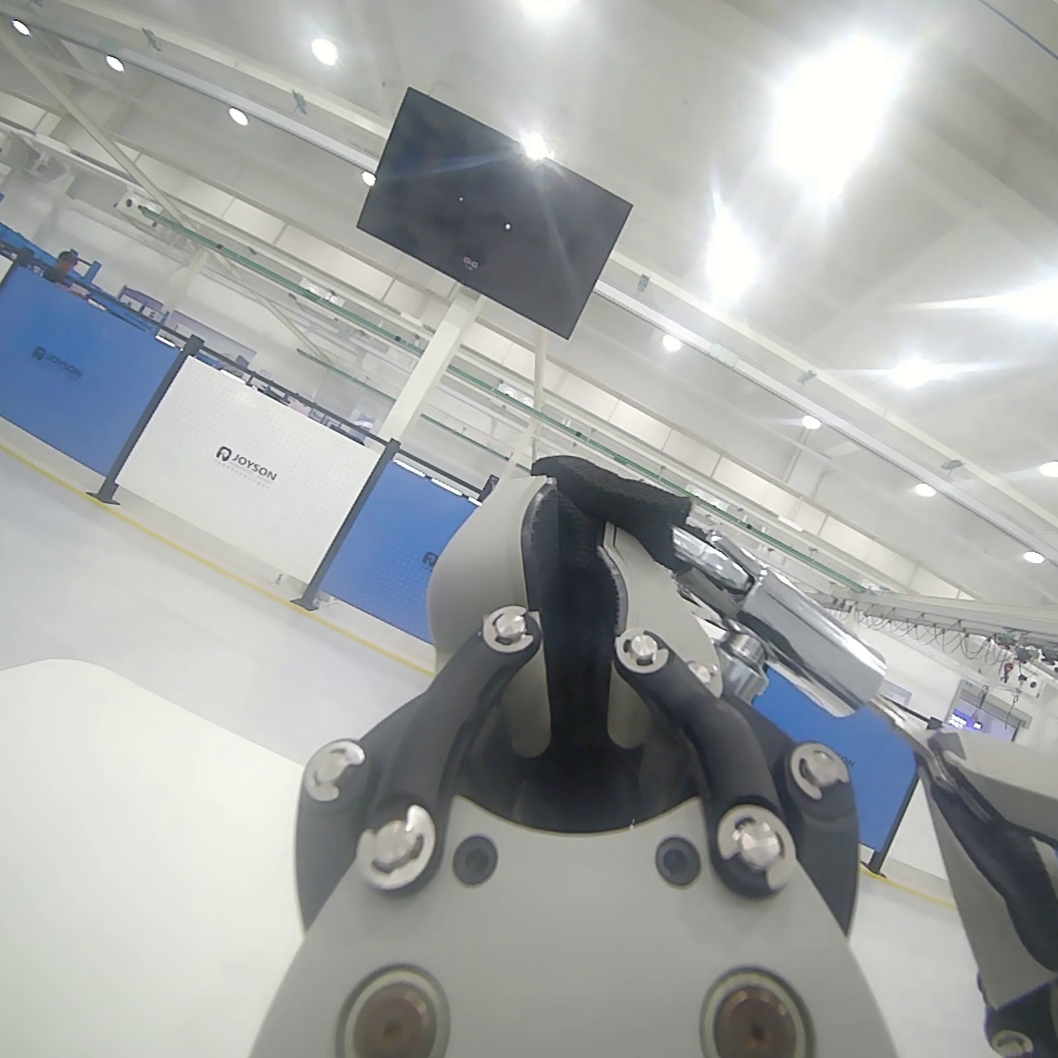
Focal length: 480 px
Q: Looking at the dark screen, how wide is it?
A. 1.4ft
B. 2.1ft
C. 4.8ft
D. 3.2ft
A: D. 3.2ft
Q: I'd like the real length of the dark screen, please.
A. 3.6ft
B. 5.8ft
C. 1.4ft
D. 2.2ft
A: B. 5.8ft
Q: Find the distance between the dark screen and the camera.
A. 6.5ft
B. 3.9ft
C. 10.8ft
A: C. 10.8ft
